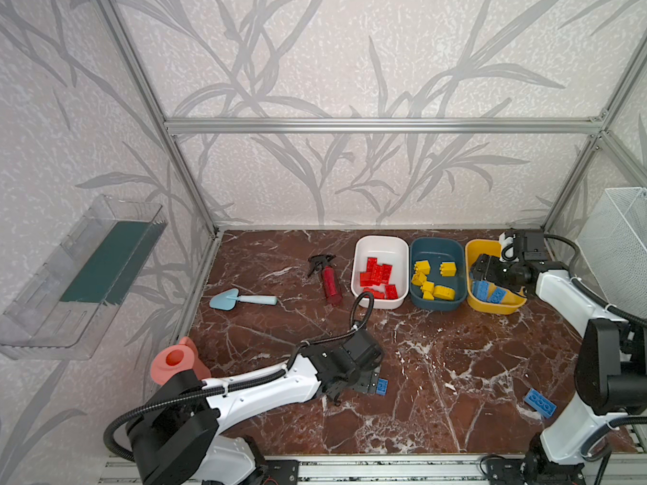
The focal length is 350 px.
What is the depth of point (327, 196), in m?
1.18
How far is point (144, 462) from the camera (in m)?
0.43
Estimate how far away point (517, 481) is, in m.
0.74
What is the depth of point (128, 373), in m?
0.85
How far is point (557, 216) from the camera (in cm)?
119.9
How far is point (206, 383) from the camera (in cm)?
46.3
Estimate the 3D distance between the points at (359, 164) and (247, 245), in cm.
46.4
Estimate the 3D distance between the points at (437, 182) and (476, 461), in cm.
78.6
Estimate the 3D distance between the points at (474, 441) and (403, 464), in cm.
17.0
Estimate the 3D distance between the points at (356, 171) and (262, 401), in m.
0.78
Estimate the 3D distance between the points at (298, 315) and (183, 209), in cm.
50.1
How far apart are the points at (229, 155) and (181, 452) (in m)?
0.86
